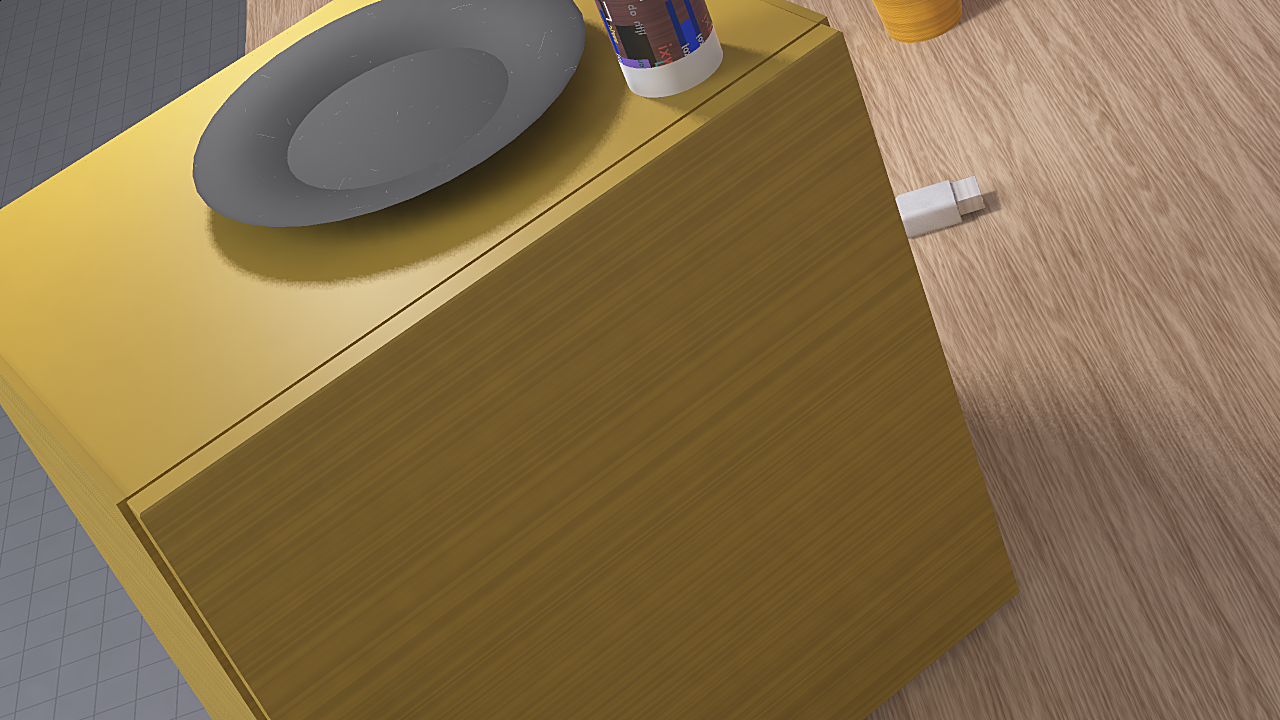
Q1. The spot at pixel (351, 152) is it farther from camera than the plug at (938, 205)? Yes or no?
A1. No.

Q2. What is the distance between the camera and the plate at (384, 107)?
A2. 97.8 centimeters.

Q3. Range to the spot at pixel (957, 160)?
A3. 142.5 centimeters.

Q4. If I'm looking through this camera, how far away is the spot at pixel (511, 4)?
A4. 99.5 centimeters.

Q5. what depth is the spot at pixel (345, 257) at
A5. 89.8 centimeters.

